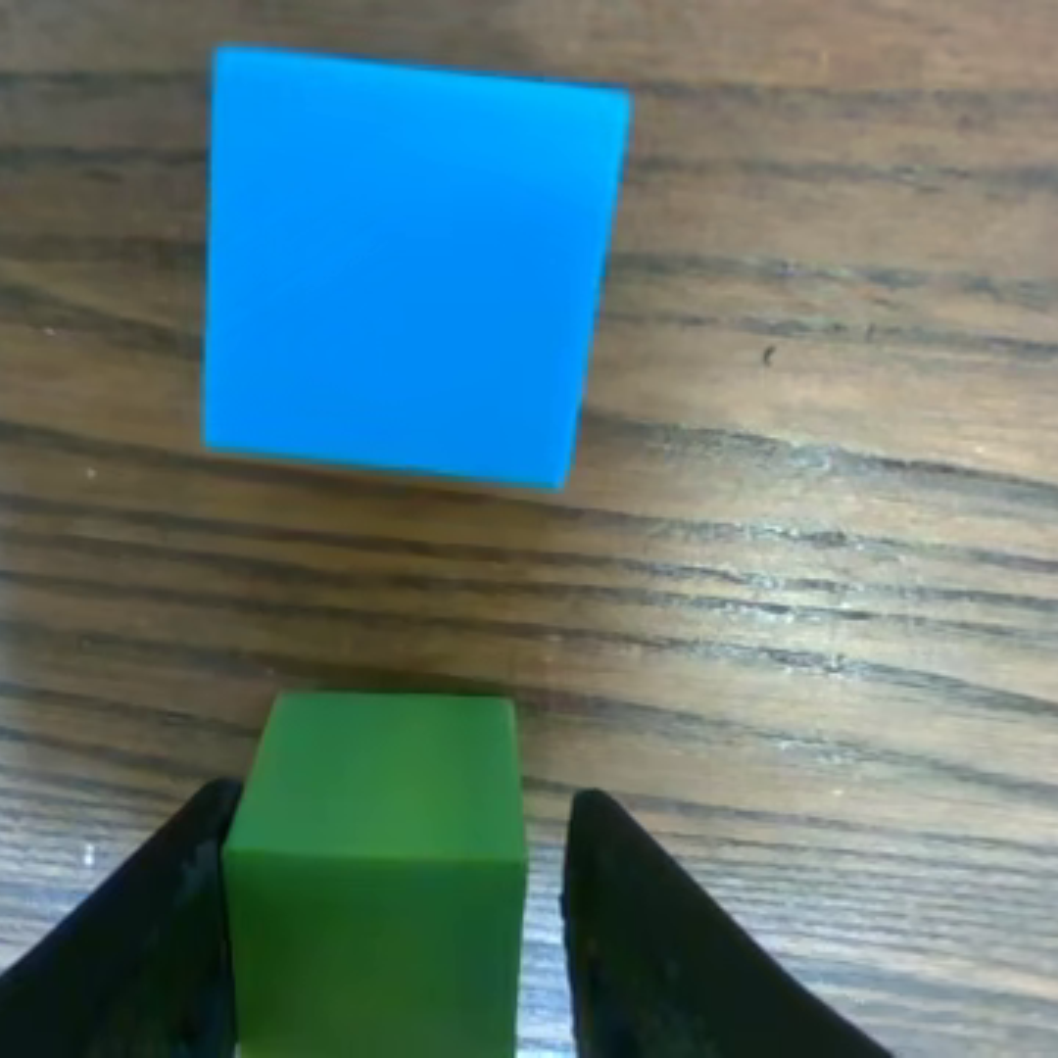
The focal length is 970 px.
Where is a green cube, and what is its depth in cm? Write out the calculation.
Pixel: (377, 856)
Edges: (224, 875), (524, 875)
Size in the image = 524 − 224 = 300 px
True size ≈ 2.4 cm
Depth = focal length × true size / size in the image = 970 × 2.4 / 300 = 7.8 cm
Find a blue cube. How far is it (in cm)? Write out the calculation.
Pixel: (415, 180)
Edges: (378, 465), (424, 68)
Size in the image = √((424 − 378)² + (465 − 68)²) = 400 px
True size ≈ 2.6 cm
Depth = focal length × true size / size in the image = 970 × 2.6 / 400 = 6.3 cm
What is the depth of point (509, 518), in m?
0.097
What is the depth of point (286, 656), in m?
0.103
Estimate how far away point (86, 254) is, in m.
0.089
